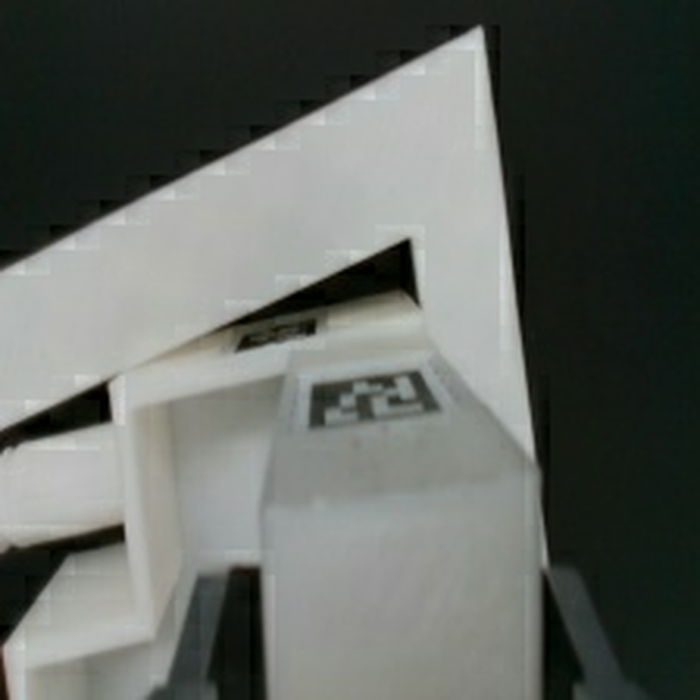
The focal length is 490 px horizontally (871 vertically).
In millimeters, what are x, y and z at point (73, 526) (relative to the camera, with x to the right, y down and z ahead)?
(-75, 27, 132)

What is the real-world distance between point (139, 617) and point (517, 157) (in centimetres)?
11.6

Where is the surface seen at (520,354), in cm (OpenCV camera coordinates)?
(3.7, 0.1, 10.9)

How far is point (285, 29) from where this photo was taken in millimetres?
130

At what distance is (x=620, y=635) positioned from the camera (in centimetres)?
14.5

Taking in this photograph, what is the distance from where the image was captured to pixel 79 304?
0.372 ft

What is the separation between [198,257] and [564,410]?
0.326 feet

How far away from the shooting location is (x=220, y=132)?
13.4 cm

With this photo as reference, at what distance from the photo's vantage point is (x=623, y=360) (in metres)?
0.135

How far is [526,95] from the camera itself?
0.422ft

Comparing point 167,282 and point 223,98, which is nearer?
point 167,282

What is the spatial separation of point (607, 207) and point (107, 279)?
4.91 inches

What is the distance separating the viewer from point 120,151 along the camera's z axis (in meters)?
0.136

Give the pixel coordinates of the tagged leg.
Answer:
[382,470]

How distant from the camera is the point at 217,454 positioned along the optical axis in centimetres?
14.1

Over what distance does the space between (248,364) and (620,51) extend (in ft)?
0.338

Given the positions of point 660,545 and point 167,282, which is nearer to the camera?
point 167,282
